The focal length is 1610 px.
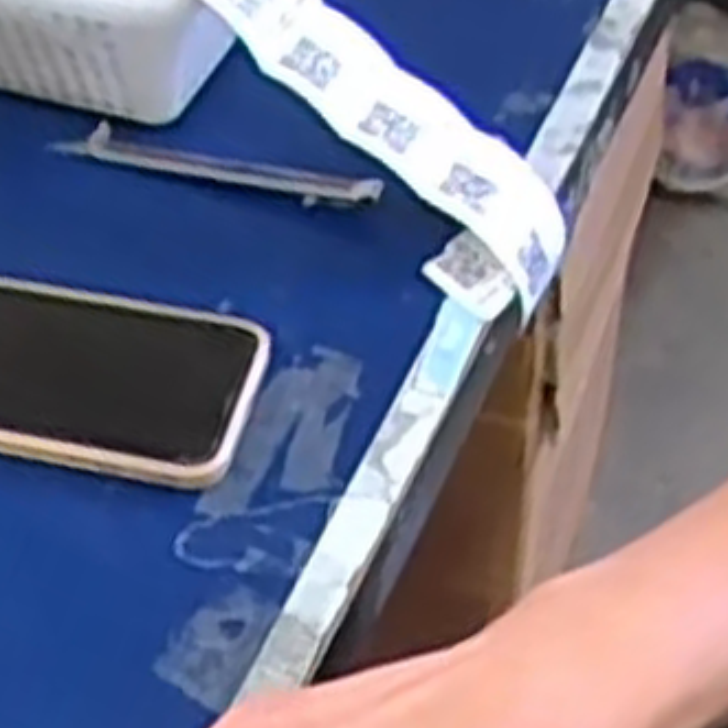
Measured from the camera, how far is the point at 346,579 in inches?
21.82

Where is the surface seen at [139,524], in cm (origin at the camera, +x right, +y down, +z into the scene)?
(-8.0, 5.7, 57.3)

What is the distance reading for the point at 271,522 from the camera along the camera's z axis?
1.884 feet

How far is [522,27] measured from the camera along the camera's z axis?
80.2 cm

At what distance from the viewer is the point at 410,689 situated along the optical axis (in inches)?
13.84

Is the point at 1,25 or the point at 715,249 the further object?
the point at 715,249

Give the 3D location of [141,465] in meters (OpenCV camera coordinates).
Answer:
(-0.080, 0.036, 0.579)

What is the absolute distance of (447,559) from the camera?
1.08 meters

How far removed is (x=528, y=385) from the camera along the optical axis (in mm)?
933

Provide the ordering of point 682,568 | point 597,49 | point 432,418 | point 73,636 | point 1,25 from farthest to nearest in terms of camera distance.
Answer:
1. point 597,49
2. point 1,25
3. point 432,418
4. point 73,636
5. point 682,568

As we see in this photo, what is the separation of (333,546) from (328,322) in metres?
0.11

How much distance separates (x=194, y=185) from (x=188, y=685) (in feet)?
0.82

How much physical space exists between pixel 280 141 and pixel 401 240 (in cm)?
6.5

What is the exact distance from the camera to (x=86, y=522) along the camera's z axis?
0.57 meters

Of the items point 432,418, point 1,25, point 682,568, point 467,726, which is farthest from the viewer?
point 1,25

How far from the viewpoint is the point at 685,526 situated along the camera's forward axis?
1.288 feet

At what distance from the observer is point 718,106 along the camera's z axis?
179.3 cm

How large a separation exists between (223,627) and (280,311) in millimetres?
148

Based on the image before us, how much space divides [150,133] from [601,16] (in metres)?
0.23

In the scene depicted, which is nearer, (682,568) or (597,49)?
(682,568)

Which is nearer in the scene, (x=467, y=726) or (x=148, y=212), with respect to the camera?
(x=467, y=726)

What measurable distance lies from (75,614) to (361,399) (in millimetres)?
140

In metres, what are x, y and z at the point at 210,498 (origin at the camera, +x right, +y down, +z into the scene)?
(-0.056, 0.048, 0.580)
